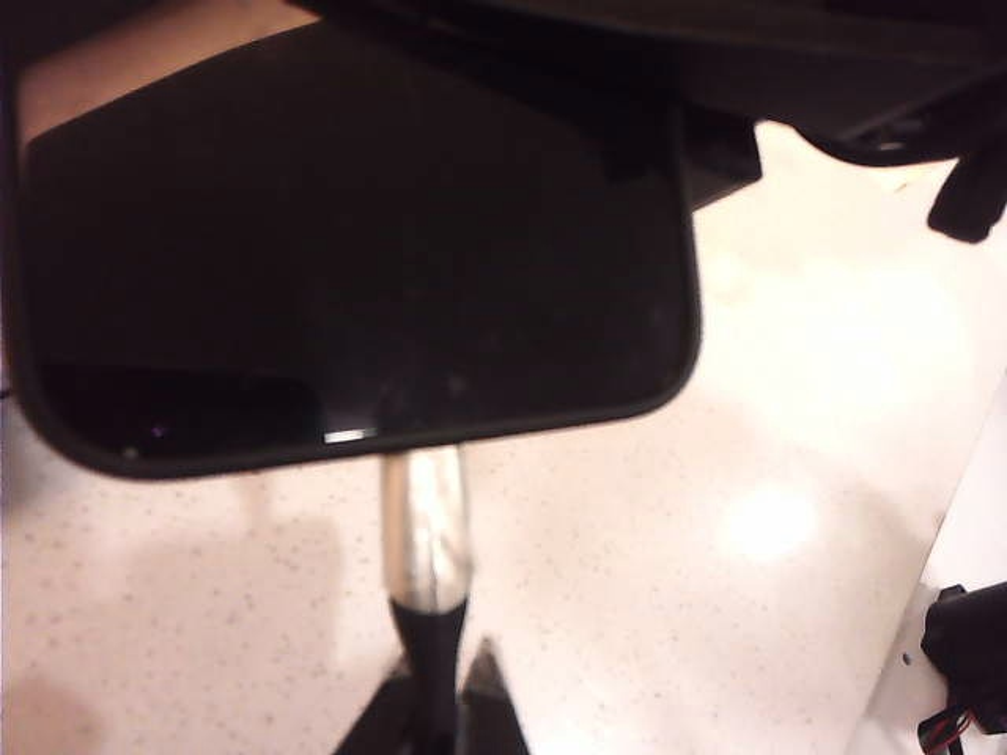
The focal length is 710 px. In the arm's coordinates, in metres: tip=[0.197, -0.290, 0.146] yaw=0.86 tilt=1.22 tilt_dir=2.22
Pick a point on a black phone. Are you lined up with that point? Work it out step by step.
Black phone: at (364, 236)
Spot straight below the gripper: (295, 752)
Offset right in the picture ≈ -0.030 m (measured parallel to the ground, though from here the point appears right of the landing spot)
Offset up in the picture ≈ 0.031 m
Picture right, in the arm's axes = (cos(yaw), sin(yaw)) = (cos(0.86), sin(0.86)) = (0.652, 0.758)
Picture up, in the arm's axes = (-sin(yaw), cos(yaw)) = (-0.758, 0.652)
Move = offset right × picture right + offset up × picture up = -0.030 × (0.652, 0.758) + 0.031 × (-0.758, 0.652) = (-0.043, -0.003) m
Goal = tip + move = (0.197, -0.290) + (-0.043, -0.003) = (0.154, -0.293) m
Distance to move = √((-0.043)² + (-0.003)²) = 0.043 m
Lined up (within 0.02 m)? 0.043 ≥ 0.02, so no
